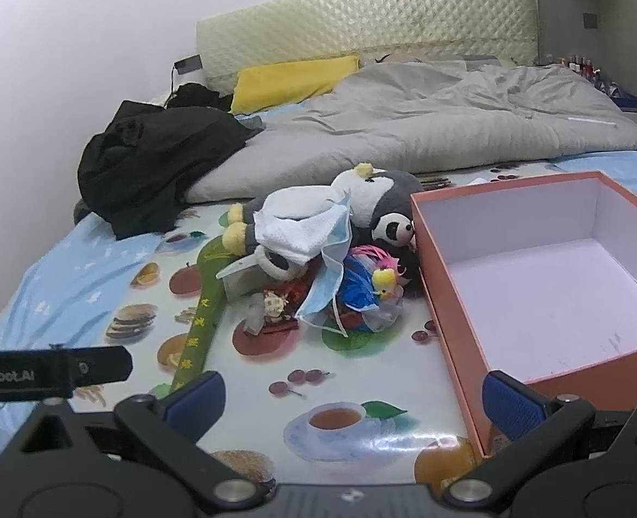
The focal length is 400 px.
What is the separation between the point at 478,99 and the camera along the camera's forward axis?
1.022m

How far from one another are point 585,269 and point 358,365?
1.169 ft

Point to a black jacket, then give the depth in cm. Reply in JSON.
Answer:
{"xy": [153, 165], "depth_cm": 91.0}

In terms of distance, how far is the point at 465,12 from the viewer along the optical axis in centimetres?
168.6

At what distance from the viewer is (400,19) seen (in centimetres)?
178.0

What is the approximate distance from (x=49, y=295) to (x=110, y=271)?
0.584 feet

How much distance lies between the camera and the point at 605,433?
6.8 centimetres

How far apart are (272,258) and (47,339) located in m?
0.484

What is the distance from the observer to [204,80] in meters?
2.139

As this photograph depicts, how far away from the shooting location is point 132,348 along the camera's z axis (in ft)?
1.846

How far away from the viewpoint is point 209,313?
1.814 feet

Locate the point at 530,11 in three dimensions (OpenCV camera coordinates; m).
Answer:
(1.066, -1.325, 1.605)

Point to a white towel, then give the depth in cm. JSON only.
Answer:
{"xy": [294, 225], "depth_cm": 56.0}

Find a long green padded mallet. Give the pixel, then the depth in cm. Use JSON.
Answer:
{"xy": [202, 317], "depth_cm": 54.2}

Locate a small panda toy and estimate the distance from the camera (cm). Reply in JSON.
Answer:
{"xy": [394, 228], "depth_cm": 53.6}

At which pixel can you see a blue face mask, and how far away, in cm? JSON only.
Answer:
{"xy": [326, 279], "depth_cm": 52.2}

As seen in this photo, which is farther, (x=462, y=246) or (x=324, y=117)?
(x=324, y=117)

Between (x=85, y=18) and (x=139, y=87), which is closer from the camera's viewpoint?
(x=85, y=18)

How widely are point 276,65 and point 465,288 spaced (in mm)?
1836

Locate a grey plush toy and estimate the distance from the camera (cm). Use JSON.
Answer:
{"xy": [392, 193], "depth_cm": 60.7}

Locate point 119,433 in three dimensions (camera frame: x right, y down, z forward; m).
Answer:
(-0.045, 0.038, 0.075)

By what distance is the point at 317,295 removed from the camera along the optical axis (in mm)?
519

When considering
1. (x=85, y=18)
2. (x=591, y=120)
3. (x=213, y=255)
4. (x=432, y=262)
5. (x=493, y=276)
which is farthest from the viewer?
(x=85, y=18)
